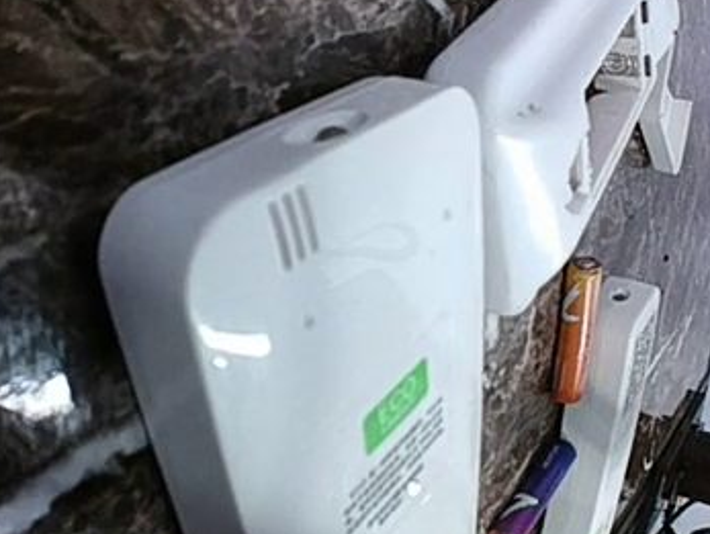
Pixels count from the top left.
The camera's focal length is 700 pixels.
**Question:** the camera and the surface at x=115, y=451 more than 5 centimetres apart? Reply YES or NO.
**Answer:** YES

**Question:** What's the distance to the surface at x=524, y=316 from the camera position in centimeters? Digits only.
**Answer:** 17.3

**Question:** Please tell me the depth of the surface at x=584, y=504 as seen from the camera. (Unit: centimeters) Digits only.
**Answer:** 22.2

